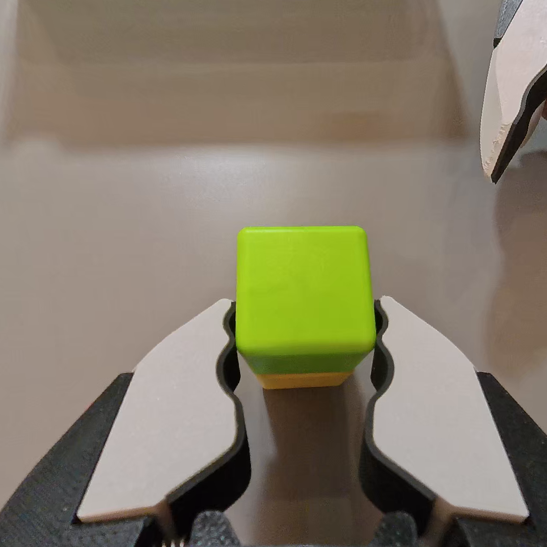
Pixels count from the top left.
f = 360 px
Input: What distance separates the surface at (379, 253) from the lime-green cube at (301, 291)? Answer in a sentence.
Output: Taking depth into account, the surface at (379, 253) and the lime-green cube at (301, 291) are 112 mm apart.
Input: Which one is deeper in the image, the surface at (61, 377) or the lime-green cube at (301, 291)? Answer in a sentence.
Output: Of the lime-green cube at (301, 291) and the surface at (61, 377), the one sitting further away is the surface at (61, 377).
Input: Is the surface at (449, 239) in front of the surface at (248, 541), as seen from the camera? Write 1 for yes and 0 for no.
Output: 0
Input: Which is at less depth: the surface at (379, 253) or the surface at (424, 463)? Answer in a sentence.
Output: Measured from the camera, the closer of the surface at (379, 253) and the surface at (424, 463) is the surface at (424, 463).
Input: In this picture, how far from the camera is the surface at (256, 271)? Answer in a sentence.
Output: In camera coordinates, the surface at (256, 271) has a depth of 112 mm.
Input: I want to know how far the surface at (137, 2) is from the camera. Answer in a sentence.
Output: Relative to the camera, the surface at (137, 2) sits at a depth of 296 mm.
